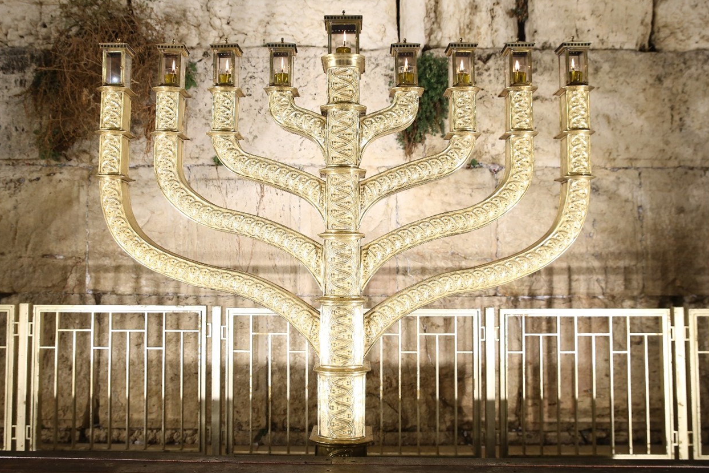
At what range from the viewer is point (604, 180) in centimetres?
350

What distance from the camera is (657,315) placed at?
2.78 metres

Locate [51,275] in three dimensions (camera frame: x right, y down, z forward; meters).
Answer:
(-1.89, 0.25, 3.41)

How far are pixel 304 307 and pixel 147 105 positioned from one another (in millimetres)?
1882

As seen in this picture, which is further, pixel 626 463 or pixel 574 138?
pixel 574 138

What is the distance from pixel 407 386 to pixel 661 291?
1.68 metres

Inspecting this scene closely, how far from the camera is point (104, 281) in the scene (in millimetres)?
3403

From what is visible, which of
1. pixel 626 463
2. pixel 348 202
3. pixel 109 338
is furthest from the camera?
pixel 109 338

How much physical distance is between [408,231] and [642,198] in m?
2.07

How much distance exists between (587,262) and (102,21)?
3.27m

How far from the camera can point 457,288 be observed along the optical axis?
218cm

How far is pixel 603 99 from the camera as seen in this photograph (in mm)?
3507

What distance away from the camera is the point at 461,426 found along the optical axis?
3.41m

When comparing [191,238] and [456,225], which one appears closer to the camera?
[456,225]

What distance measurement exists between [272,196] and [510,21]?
1.87 meters

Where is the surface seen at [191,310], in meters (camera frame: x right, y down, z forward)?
(-0.85, 0.38, 2.85)

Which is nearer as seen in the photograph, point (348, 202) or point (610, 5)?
point (348, 202)

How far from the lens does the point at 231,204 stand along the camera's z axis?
344 centimetres

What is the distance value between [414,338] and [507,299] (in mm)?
624

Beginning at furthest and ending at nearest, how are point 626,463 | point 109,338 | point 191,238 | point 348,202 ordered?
point 191,238 > point 109,338 > point 348,202 > point 626,463

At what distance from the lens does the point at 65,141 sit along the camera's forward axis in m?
3.37

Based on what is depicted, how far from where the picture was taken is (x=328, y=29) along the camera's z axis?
6.71 feet

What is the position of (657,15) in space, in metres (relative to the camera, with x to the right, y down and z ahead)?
(1.91, -1.39, 3.55)
